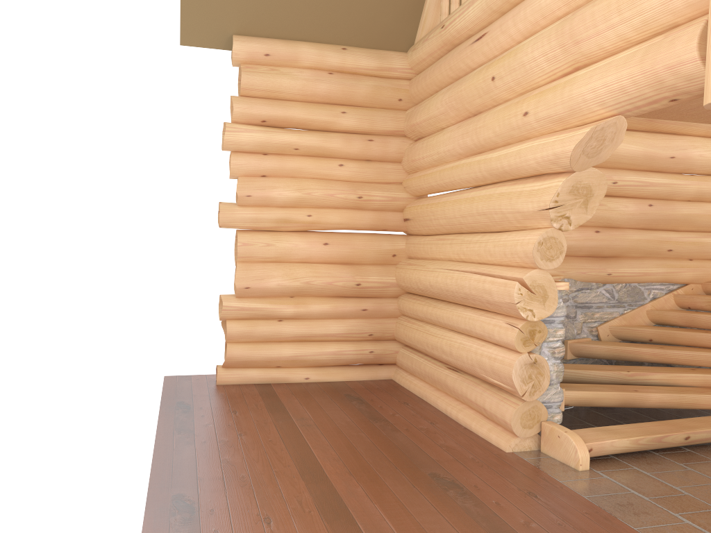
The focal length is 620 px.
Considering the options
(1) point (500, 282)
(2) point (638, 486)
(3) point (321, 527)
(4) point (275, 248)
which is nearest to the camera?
(3) point (321, 527)

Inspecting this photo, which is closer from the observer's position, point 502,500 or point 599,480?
point 502,500

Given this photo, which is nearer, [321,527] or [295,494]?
[321,527]

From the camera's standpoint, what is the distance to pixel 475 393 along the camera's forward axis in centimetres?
613

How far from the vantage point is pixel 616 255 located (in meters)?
7.14

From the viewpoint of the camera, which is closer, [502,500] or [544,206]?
[502,500]

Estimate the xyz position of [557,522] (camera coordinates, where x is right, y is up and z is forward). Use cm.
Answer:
(132, -168, 404)

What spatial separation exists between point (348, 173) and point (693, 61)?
4.98m

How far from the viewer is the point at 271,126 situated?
309 inches

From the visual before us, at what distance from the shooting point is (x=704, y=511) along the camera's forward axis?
4.27 meters

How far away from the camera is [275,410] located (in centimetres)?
664

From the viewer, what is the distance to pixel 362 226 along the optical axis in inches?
324

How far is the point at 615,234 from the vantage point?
7.02 meters

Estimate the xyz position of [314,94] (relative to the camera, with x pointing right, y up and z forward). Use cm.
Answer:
(-52, 220, 787)

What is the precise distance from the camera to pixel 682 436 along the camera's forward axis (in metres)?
5.48

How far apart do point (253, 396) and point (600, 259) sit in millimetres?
4332

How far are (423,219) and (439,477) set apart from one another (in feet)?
11.9

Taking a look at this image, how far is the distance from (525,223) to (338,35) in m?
3.92

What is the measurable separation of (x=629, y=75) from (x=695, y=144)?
12.7 feet

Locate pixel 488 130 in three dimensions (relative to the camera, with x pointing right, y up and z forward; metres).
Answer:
(1.28, 1.30, 5.91)

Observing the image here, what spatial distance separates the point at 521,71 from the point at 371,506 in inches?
150

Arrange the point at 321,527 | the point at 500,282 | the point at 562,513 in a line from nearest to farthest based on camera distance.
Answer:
the point at 321,527
the point at 562,513
the point at 500,282

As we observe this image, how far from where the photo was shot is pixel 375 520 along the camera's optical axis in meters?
4.02
